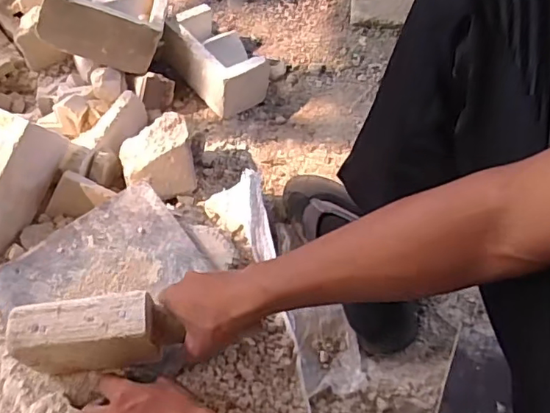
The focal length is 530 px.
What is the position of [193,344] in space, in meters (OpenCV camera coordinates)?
(-0.085, 0.134, 0.569)

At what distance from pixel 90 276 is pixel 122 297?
0.15 meters

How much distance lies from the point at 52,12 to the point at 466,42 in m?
0.65

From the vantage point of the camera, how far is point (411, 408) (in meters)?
0.70

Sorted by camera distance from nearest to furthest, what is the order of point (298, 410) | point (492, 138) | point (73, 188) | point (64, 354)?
point (492, 138) < point (64, 354) < point (298, 410) < point (73, 188)

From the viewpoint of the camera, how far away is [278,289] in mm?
501

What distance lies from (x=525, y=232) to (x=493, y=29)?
0.622 feet

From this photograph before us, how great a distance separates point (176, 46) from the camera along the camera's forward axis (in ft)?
3.04

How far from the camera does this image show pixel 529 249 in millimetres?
383

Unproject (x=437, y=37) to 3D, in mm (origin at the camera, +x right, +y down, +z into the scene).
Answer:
(151, -161, 494)

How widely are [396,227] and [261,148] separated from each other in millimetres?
502

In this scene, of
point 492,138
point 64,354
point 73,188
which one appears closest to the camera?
point 492,138

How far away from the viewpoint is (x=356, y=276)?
45.4 centimetres

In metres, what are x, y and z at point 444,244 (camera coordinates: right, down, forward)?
(0.122, 0.023, 0.413)

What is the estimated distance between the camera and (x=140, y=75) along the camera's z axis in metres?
0.91

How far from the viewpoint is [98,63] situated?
0.89m

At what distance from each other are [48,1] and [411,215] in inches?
26.86

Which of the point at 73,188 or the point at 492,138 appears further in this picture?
the point at 73,188

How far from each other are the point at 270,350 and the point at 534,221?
0.41 meters

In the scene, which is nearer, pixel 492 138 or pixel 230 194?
pixel 492 138

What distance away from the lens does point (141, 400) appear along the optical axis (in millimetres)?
527

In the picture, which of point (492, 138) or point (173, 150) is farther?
point (173, 150)

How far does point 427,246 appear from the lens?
0.42 metres
